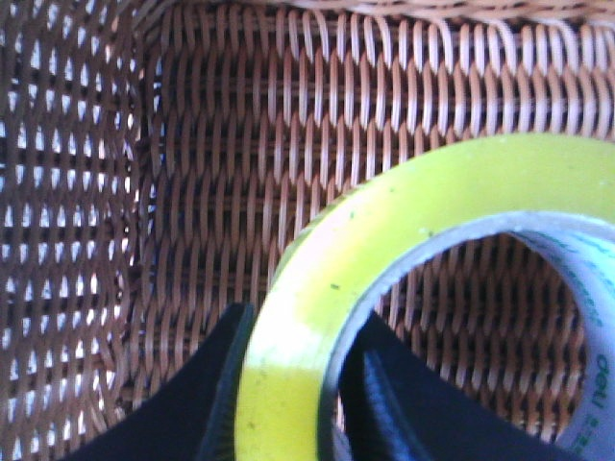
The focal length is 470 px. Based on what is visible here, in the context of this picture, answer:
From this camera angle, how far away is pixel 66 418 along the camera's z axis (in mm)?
152

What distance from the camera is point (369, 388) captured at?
0.078 metres

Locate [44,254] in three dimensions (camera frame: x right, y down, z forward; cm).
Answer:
(-8.0, 1.4, 14.4)

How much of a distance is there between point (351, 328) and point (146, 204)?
11.5 centimetres

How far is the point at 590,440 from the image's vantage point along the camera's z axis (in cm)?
11.4

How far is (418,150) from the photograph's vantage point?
169 mm

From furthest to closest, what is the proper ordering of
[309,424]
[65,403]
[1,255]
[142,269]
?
[142,269] > [65,403] > [1,255] > [309,424]

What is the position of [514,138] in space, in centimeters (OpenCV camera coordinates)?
(3.5, -1.2, 8.0)

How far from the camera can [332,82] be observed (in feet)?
0.562

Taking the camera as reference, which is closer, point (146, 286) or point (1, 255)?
point (1, 255)

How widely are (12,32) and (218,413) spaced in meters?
0.123

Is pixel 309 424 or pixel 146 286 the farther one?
pixel 146 286

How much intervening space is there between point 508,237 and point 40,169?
154 mm

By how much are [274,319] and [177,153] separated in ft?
0.357

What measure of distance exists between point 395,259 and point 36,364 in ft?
0.392

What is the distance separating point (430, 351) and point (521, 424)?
41mm

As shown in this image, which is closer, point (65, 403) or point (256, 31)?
point (65, 403)

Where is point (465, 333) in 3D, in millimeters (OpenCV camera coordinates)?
(56, 44, 168)

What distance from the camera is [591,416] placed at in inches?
4.61

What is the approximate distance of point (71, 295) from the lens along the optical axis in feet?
0.502

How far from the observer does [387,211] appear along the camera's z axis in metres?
0.080

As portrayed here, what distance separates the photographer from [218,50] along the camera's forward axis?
0.568ft

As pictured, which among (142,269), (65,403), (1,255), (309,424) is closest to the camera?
(309,424)
